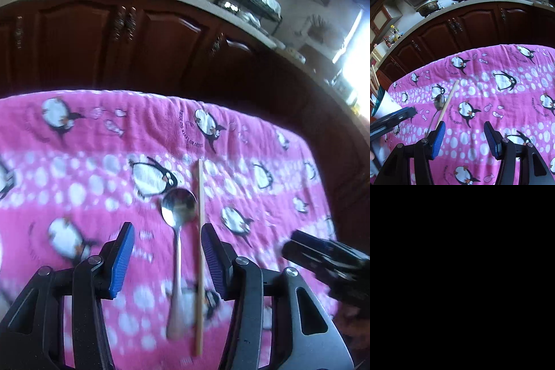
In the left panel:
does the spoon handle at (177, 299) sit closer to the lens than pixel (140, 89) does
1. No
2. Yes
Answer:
2
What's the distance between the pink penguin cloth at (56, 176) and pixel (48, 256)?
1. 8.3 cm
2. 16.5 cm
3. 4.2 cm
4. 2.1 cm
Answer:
1
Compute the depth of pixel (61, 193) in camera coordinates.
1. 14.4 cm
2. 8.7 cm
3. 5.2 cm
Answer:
1
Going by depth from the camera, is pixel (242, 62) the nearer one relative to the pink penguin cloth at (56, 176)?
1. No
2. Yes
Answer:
1
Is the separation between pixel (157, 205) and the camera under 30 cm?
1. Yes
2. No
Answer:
1
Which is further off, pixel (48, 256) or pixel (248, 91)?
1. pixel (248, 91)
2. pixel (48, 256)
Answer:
1
